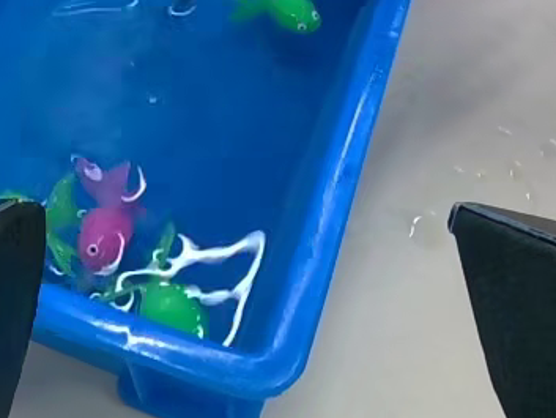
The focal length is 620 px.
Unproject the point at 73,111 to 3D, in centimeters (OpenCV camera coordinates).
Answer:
(-7.9, -3.8, 23.6)

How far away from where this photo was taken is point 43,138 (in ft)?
0.75

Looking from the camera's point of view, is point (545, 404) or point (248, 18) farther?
point (248, 18)

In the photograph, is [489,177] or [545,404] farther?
[489,177]

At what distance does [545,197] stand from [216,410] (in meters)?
0.17

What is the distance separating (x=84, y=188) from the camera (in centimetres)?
21.7

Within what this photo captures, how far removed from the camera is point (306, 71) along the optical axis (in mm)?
269

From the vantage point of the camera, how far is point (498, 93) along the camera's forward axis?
294mm

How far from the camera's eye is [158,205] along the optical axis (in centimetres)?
21.8

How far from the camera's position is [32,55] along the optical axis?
24.5 centimetres

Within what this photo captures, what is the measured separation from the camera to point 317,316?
15.1cm

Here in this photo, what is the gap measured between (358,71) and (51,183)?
4.45 inches

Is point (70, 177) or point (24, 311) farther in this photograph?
point (70, 177)

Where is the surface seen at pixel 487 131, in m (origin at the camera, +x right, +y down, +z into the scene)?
(0.091, -0.034, 0.282)

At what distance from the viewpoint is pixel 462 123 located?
28.2 centimetres

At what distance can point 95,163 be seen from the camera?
0.22 m

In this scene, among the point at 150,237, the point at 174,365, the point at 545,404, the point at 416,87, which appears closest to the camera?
the point at 545,404

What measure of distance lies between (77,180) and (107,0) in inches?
3.60

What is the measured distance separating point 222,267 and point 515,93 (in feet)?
0.56

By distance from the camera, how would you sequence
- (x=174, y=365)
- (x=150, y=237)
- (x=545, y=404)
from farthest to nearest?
(x=150, y=237), (x=174, y=365), (x=545, y=404)

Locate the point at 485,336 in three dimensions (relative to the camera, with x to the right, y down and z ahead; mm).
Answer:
(30, 19, 94)

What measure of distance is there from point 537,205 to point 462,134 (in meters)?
0.04

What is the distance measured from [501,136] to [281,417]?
0.524ft
